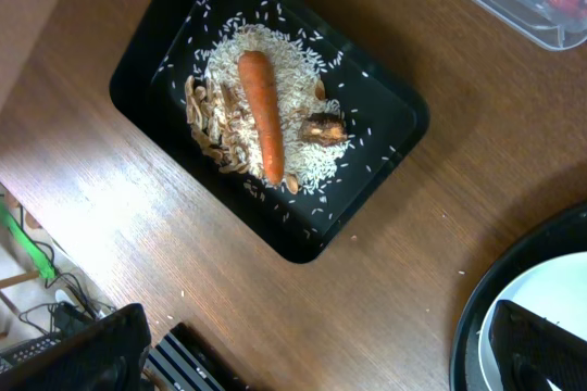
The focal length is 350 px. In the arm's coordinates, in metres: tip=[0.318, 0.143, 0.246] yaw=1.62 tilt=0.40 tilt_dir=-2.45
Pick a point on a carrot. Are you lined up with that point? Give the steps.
Carrot: pixel (254, 68)
Where the gripper would land: (387, 196)
Gap right in the image ~ -0.119 m
Gap up in the image ~ 0.116 m
Image right, in the arm's axes = (cos(yaw), sin(yaw)) = (cos(1.62), sin(1.62)) = (-0.049, 0.999)
Image up, in the arm's axes = (-sin(yaw), cos(yaw)) = (-0.999, -0.049)
Move = gap right * image right + gap up * image up = -0.119 * (-0.049, 0.999) + 0.116 * (-0.999, -0.049) = (-0.110, -0.125) m
Target = tip + move = (0.318, 0.143) + (-0.110, -0.125) = (0.208, 0.018) m
Distance to move = sqrt((-0.110)**2 + (-0.125)**2) = 0.167 m
Lined up (within 0.02 m)? 0.167 >= 0.02, so no
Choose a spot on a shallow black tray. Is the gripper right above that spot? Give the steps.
Shallow black tray: pixel (159, 63)
Where the gripper would land: (387, 196)
Gap right in the image ~ -0.242 m
Gap up in the image ~ 0.133 m
Image right, in the arm's axes = (cos(yaw), sin(yaw)) = (cos(1.62), sin(1.62)) = (-0.049, 0.999)
Image up, in the arm's axes = (-sin(yaw), cos(yaw)) = (-0.999, -0.049)
Move = gap right * image right + gap up * image up = -0.242 * (-0.049, 0.999) + 0.133 * (-0.999, -0.049) = (-0.121, -0.248) m
Target = tip + move = (0.318, 0.143) + (-0.121, -0.248) = (0.197, -0.105) m
Distance to move = sqrt((-0.121)**2 + (-0.248)**2) = 0.276 m
Lined up (within 0.02 m)? 0.276 >= 0.02, so no
